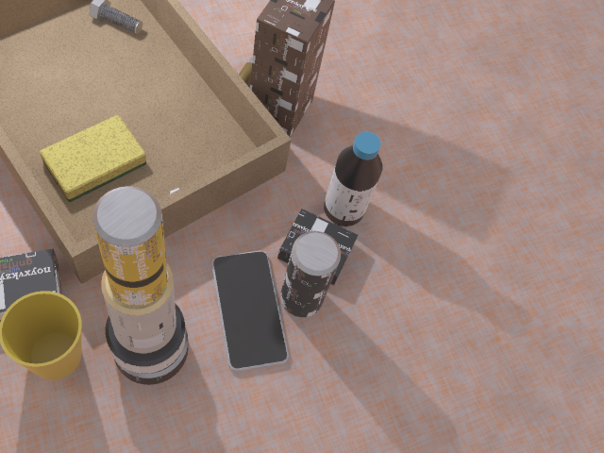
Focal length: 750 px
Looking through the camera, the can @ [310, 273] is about 78.9 centimeters away.
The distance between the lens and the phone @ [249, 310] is 89.2 centimeters.
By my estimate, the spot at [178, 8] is 100.7 centimeters from the camera.
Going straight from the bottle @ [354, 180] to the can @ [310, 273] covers 14.4 centimeters.
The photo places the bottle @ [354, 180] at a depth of 87.4 centimeters.
